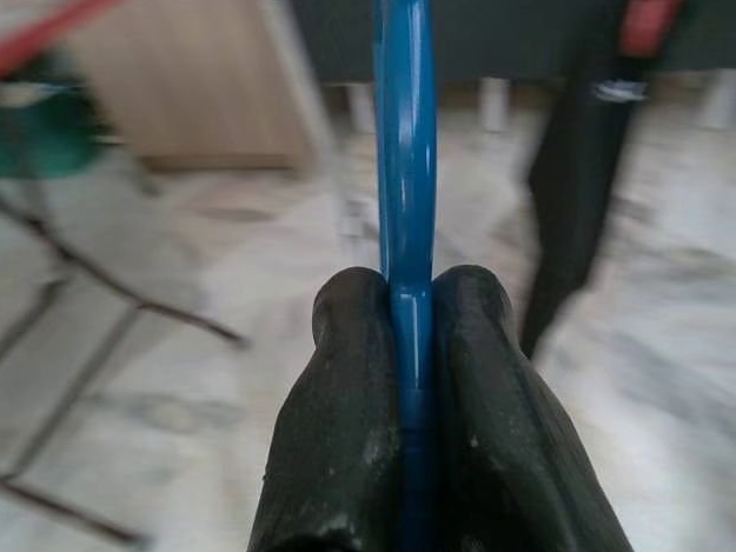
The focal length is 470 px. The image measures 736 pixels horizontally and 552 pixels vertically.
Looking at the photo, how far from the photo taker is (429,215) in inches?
3.32

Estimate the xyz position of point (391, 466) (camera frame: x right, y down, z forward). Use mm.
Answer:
(3, 23, 57)

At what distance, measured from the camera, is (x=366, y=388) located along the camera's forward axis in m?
0.062

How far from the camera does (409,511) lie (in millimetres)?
68

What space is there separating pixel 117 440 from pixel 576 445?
101.6 centimetres

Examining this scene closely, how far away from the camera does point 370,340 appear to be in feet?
0.236

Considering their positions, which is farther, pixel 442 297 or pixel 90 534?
pixel 90 534

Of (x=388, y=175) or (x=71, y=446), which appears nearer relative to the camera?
(x=388, y=175)

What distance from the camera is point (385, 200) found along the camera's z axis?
0.282 feet

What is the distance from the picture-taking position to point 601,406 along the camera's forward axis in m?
0.809

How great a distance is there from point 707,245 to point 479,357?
1.150 metres

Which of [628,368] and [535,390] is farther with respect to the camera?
[628,368]

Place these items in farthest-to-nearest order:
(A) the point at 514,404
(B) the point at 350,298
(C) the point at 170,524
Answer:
(C) the point at 170,524 > (B) the point at 350,298 > (A) the point at 514,404

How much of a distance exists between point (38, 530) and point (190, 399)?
0.320m

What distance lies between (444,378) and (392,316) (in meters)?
0.017

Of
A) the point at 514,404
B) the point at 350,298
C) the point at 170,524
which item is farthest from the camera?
the point at 170,524

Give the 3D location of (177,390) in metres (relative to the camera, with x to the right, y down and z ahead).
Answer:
(-0.381, 0.228, 0.935)

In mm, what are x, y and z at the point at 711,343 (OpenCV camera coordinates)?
(622, 122, 847)

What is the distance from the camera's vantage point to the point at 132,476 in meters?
0.844

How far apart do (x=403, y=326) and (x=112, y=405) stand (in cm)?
104.0

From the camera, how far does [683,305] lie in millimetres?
898

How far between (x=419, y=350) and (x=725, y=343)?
3.286ft

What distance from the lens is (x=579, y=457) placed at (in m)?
0.060
